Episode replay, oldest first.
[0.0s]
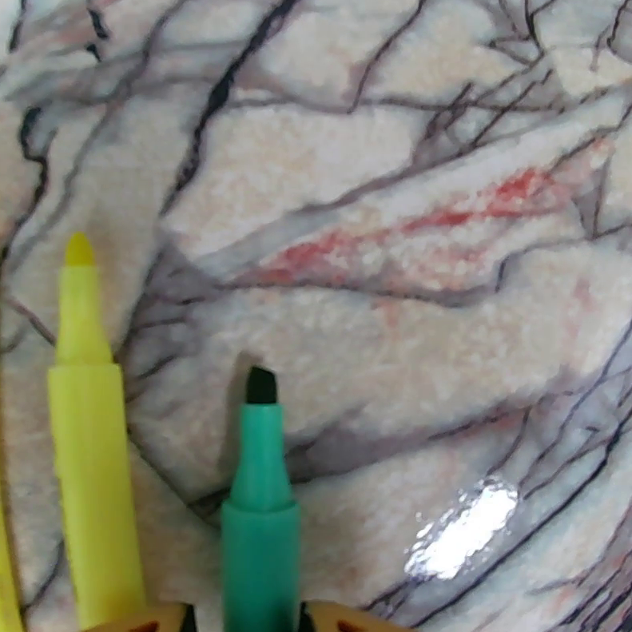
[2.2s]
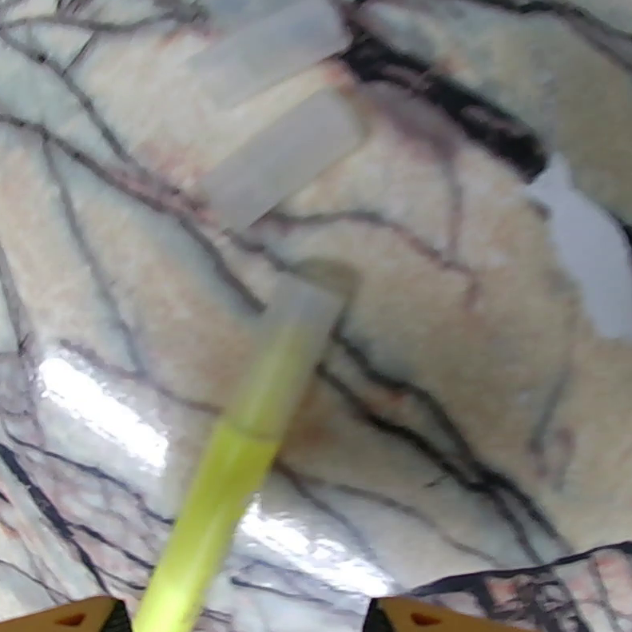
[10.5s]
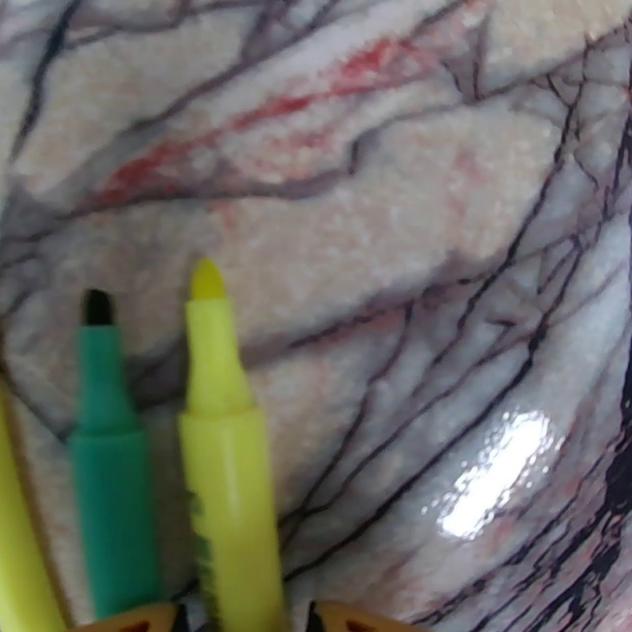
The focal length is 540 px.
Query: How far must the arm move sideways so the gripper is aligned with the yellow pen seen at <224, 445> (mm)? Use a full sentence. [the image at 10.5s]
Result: To line the gripper up with the yellow pen seen at <224, 445>, it needs to move 6 mm to the left.
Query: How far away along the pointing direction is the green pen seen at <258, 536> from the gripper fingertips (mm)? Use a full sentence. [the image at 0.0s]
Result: Moving straight along its axis, the tool tip reaches the level of the green pen seen at <258, 536> after 6 mm.
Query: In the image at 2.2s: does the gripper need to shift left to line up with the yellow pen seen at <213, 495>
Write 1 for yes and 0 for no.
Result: 1
